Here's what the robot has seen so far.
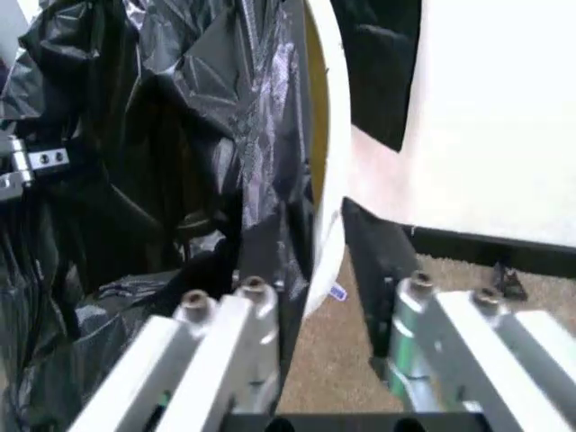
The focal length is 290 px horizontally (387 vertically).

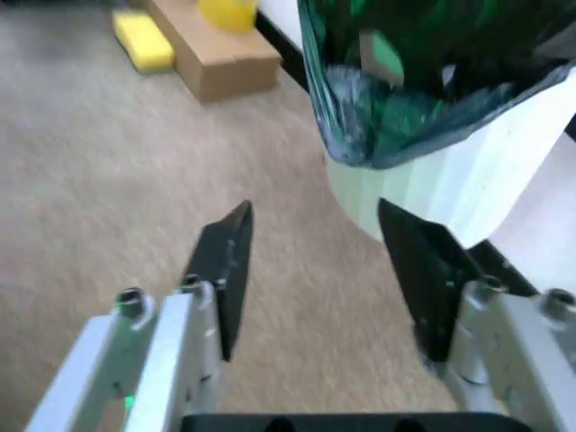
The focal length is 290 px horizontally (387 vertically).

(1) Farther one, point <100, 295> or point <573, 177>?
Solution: point <573, 177>
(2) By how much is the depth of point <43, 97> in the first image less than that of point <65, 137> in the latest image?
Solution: 16.8 centimetres
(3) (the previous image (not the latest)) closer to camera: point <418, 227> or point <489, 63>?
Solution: point <489, 63>
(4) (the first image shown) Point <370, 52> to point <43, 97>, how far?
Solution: 35.3 centimetres
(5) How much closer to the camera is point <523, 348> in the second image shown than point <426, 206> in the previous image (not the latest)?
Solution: 44.8 centimetres
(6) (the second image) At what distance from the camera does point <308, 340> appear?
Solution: 35.2 centimetres
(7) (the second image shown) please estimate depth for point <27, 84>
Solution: 41.7 centimetres
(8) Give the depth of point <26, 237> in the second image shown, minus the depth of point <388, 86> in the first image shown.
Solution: -7.1 centimetres
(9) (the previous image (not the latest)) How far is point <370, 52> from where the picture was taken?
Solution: 38.3 centimetres
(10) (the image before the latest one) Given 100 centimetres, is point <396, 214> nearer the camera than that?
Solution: yes
